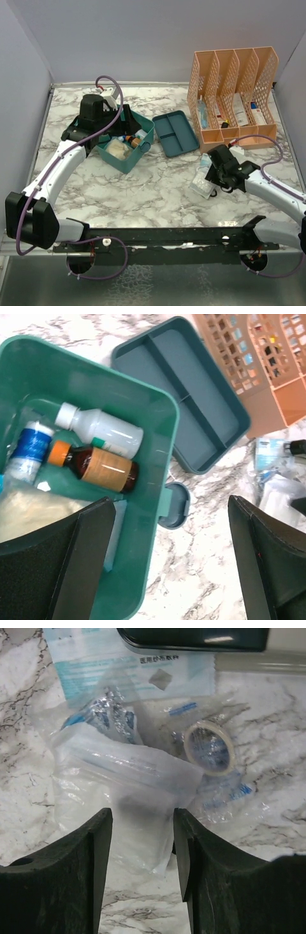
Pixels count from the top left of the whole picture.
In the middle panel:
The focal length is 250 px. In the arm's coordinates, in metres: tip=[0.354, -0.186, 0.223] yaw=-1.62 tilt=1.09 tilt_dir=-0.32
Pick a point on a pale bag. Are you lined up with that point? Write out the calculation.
Pale bag: at (27, 515)
Spot straight below the gripper: (104, 506)
Gap right in the picture ≈ -0.084 m
Gap up in the picture ≈ -0.009 m
Picture right, in the arm's axes = (cos(yaw), sin(yaw)) = (cos(-1.62), sin(-1.62)) = (-0.049, -0.999)
Picture up, in the arm's axes = (-sin(yaw), cos(yaw)) = (0.999, -0.049)
Move = gap right · picture right + gap up · picture up = -0.084 · (-0.049, -0.999) + (-0.009) · (0.999, -0.049) = (-0.005, 0.084) m
Target = tip + move = (0.354, -0.186) + (-0.005, 0.084) = (0.349, -0.102) m
Distance to move = √((-0.005)² + 0.084²) = 0.084 m
Lined up (within 0.02 m)? 0.084 ≥ 0.02, so no
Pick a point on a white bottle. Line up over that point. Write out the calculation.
White bottle: at (100, 428)
Spot straight below the gripper: (104, 506)
Gap right in the picture ≈ -0.017 m
Gap up in the picture ≈ 0.089 m
Picture right, in the arm's axes = (cos(yaw), sin(yaw)) = (cos(-1.62), sin(-1.62)) = (-0.049, -0.999)
Picture up, in the arm's axes = (-sin(yaw), cos(yaw)) = (0.999, -0.049)
Move = gap right · picture right + gap up · picture up = -0.017 · (-0.049, -0.999) + 0.089 · (0.999, -0.049) = (0.090, 0.013) m
Target = tip + move = (0.354, -0.186) + (0.090, 0.013) = (0.444, -0.173) m
Distance to move = √(0.090² + 0.013²) = 0.091 m
Lined up already (within 0.02 m)? 0.091 ≥ 0.02, so no
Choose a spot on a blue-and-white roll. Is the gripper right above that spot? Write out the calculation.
Blue-and-white roll: at (30, 447)
Spot straight below the gripper: (104, 506)
Gap right in the picture ≈ -0.088 m
Gap up in the picture ≈ 0.062 m
Picture right, in the arm's axes = (cos(yaw), sin(yaw)) = (cos(-1.62), sin(-1.62)) = (-0.049, -0.999)
Picture up, in the arm's axes = (-sin(yaw), cos(yaw)) = (0.999, -0.049)
Move = gap right · picture right + gap up · picture up = -0.088 · (-0.049, -0.999) + 0.062 · (0.999, -0.049) = (0.066, 0.085) m
Target = tip + move = (0.354, -0.186) + (0.066, 0.085) = (0.420, -0.101) m
Distance to move = √(0.066² + 0.085²) = 0.108 m
Lined up (within 0.02 m)? 0.108 ≥ 0.02, so no
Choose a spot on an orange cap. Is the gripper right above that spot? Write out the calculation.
Orange cap: at (59, 453)
Spot straight below the gripper: (104, 506)
Gap right in the picture ≈ -0.060 m
Gap up in the picture ≈ 0.057 m
Picture right, in the arm's axes = (cos(yaw), sin(yaw)) = (cos(-1.62), sin(-1.62)) = (-0.049, -0.999)
Picture up, in the arm's axes = (-sin(yaw), cos(yaw)) = (0.999, -0.049)
Move = gap right · picture right + gap up · picture up = -0.060 · (-0.049, -0.999) + 0.057 · (0.999, -0.049) = (0.060, 0.057) m
Target = tip + move = (0.354, -0.186) + (0.060, 0.057) = (0.414, -0.129) m
Distance to move = √(0.060² + 0.057²) = 0.083 m
Lined up (within 0.02 m)? 0.083 ≥ 0.02, so no
